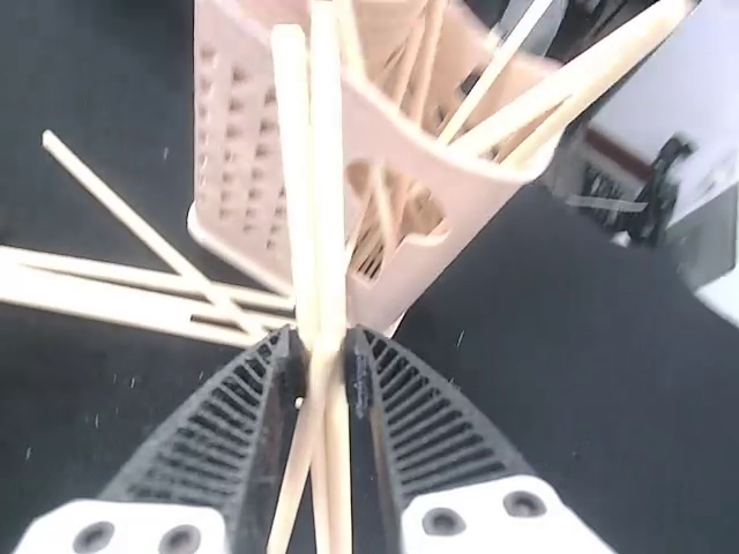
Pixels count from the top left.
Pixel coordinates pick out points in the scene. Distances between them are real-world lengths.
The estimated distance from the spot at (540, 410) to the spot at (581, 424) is 29 mm.
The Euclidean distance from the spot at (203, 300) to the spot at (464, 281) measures 172 mm.
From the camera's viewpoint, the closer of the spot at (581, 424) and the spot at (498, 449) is the spot at (498, 449).
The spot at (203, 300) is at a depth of 299 mm.
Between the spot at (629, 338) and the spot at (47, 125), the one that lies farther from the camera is the spot at (629, 338).
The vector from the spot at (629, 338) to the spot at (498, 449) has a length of 334 mm.
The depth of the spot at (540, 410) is 328 mm.
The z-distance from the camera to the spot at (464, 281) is 360 mm.
